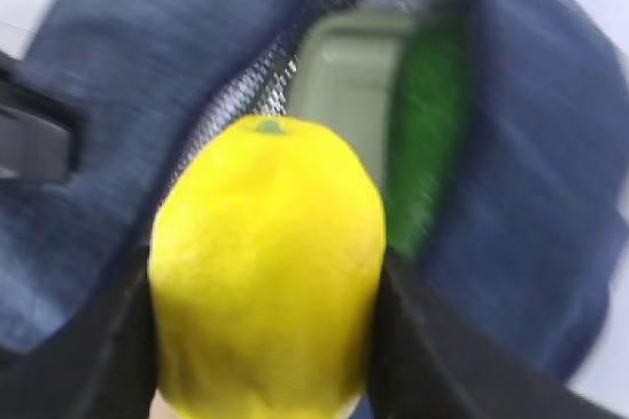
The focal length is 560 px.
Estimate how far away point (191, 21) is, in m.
0.170
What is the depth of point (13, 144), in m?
0.160
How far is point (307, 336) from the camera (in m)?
0.098
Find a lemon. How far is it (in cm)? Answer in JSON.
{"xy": [269, 238], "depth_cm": 9.9}
